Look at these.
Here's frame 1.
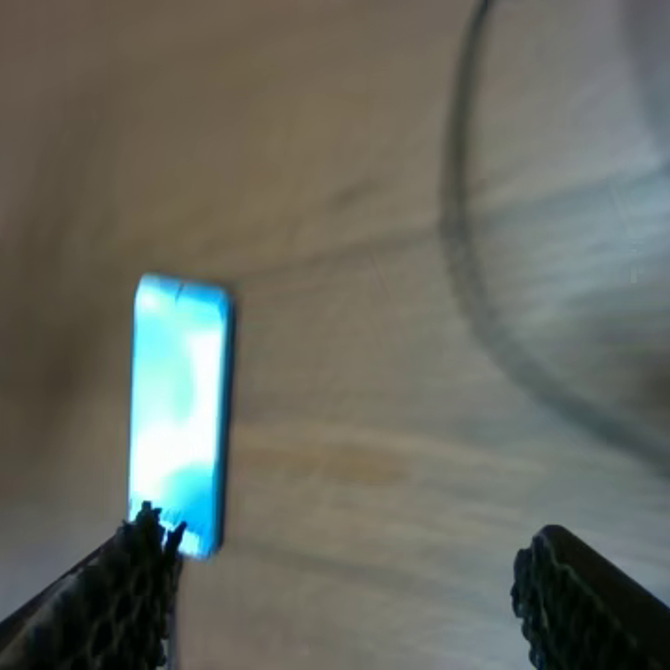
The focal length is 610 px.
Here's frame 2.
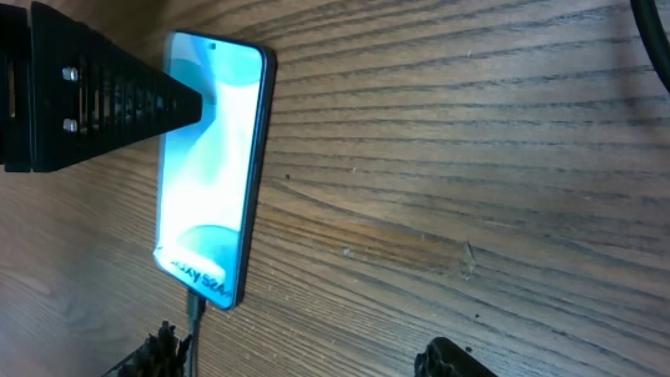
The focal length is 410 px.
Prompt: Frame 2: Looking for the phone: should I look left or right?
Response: left

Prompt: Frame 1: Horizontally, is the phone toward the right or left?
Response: left

